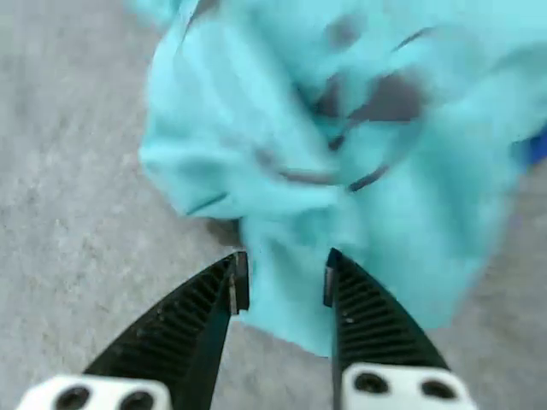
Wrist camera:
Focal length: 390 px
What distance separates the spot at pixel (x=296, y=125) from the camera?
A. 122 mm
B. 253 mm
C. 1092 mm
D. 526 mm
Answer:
A
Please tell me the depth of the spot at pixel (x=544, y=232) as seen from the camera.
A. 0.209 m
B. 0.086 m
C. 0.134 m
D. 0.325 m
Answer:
A
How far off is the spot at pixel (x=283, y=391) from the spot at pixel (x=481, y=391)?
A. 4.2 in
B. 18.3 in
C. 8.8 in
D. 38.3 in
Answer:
A
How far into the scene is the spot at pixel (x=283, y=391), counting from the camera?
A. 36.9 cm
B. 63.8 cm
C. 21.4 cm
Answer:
C
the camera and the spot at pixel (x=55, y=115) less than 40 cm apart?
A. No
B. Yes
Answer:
B
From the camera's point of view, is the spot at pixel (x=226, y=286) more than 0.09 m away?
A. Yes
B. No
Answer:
A
